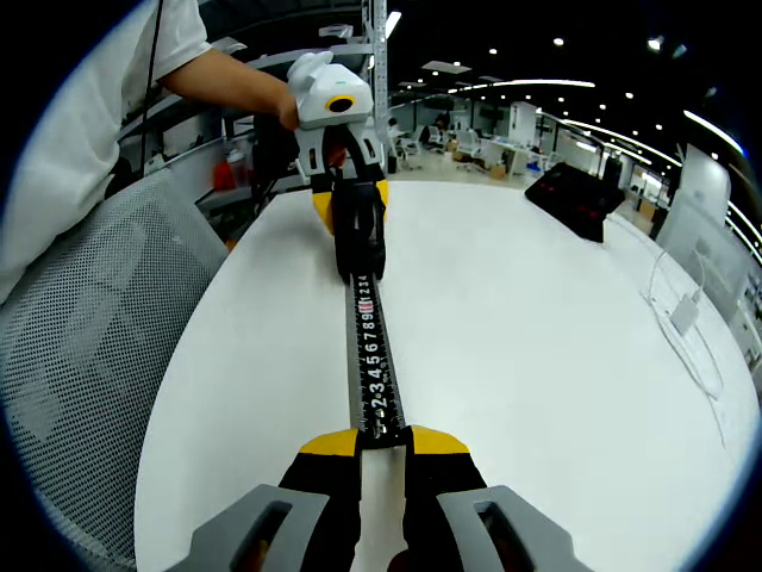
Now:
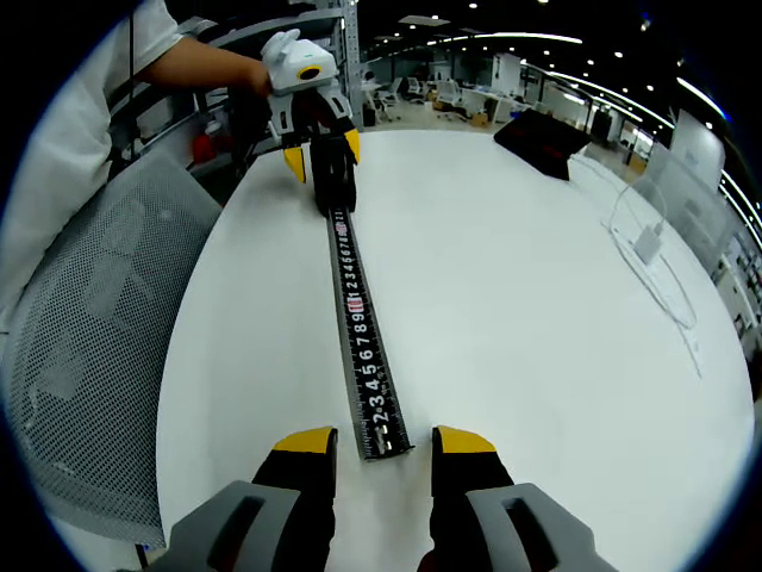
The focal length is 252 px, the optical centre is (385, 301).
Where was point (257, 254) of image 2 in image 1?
[263, 318]
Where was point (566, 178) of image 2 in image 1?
[600, 240]
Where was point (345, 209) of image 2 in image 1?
[371, 274]
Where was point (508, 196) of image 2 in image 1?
[549, 264]
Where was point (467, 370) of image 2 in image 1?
hidden
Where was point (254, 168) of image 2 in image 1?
[272, 207]
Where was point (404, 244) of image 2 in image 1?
[442, 328]
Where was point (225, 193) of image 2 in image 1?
[242, 227]
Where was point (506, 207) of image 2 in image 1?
[549, 279]
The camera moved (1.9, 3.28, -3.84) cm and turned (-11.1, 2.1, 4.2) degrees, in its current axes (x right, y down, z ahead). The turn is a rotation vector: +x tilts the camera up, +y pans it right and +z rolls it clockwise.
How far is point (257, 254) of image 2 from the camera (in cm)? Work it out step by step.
In image 1: (263, 318)
Lens distortion: too large to triangulate
Depth by eye ≈ 23.4 cm
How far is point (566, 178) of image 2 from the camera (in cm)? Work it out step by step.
In image 1: (600, 240)
Lens distortion: too large to triangulate
Depth by eye ≈ 36.1 cm
